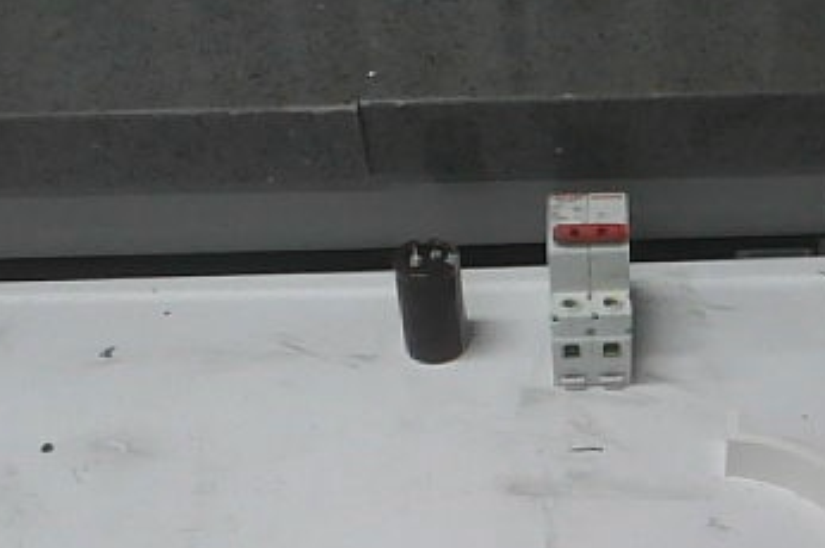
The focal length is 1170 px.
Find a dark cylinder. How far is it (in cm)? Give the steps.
Position in the image: (425, 265)
Opposite edges: (424, 242), (437, 363)
Size in the image = √((437 - 424)² + (363 - 242)²) = 122 px
True size ≈ 5.7 cm
Distance from the camera = focal length × true size / size in the image = 1170 × 5.7 / 122 = 54.7 cm
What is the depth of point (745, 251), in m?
0.599
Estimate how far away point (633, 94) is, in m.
0.526
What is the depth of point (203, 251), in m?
0.599
